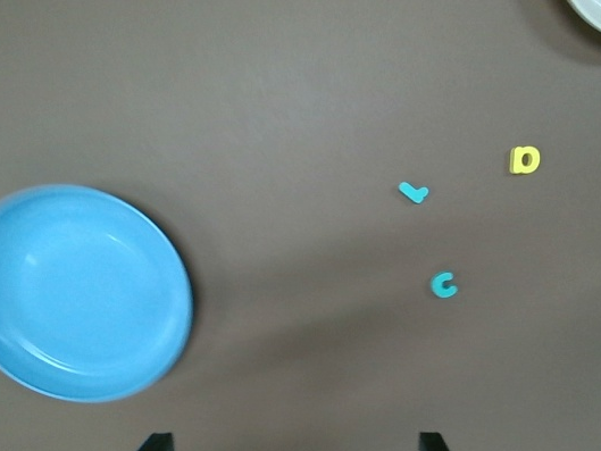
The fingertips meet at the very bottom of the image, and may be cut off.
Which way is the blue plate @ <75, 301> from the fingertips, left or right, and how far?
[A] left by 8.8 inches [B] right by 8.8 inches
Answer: [A] left by 8.8 inches
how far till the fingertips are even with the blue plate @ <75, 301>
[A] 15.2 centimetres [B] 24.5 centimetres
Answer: [B] 24.5 centimetres
